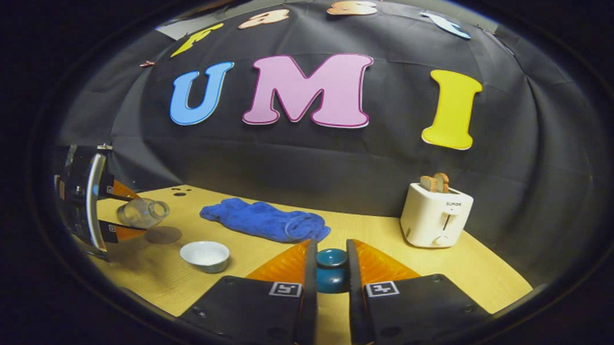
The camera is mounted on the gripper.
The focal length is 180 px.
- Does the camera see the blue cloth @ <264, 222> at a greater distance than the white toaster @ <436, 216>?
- Yes.
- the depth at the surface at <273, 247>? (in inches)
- Approximately 12.5 inches.
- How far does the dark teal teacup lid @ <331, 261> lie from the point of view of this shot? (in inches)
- Approximately 4.2 inches.
